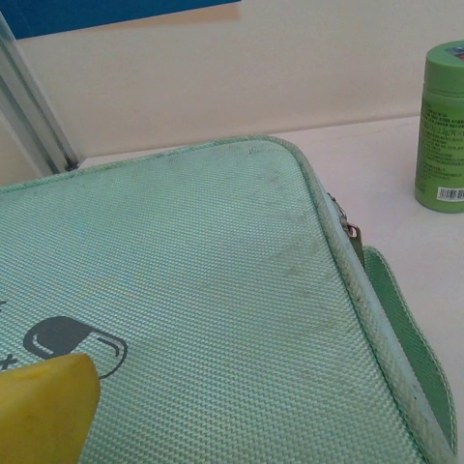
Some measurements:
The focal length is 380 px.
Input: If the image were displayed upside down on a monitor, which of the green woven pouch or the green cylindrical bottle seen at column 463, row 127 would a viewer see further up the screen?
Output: the green woven pouch
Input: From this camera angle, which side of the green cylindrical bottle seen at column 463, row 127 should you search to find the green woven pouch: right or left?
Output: left
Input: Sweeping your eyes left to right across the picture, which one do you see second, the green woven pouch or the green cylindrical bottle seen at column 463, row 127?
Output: the green cylindrical bottle
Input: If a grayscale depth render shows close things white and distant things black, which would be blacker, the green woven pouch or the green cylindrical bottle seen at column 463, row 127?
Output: the green cylindrical bottle
